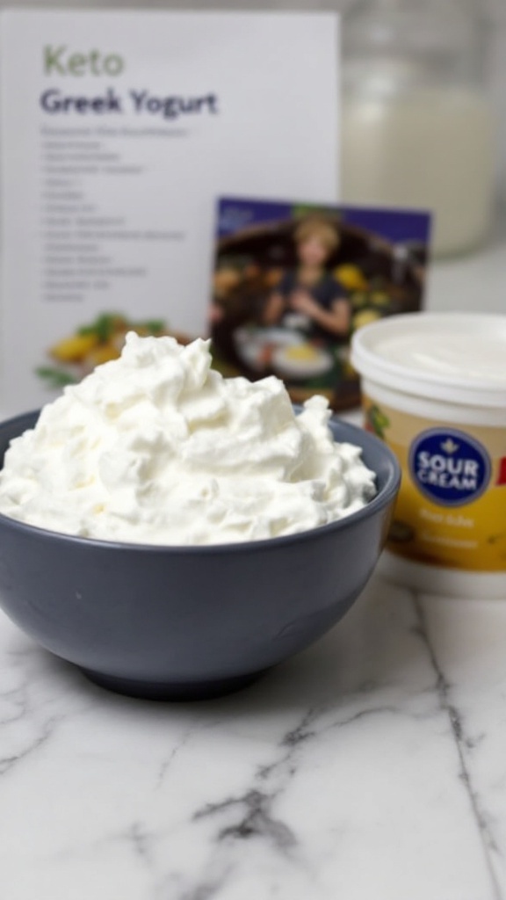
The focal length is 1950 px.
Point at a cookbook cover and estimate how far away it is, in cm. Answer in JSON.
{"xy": [309, 288], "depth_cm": 107.9}
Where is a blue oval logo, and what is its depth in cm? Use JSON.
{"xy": [449, 466], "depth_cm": 86.1}
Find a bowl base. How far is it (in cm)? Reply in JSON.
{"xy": [173, 685], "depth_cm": 77.2}
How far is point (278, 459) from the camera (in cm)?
77.1
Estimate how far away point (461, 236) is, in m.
1.34
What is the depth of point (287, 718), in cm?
77.7
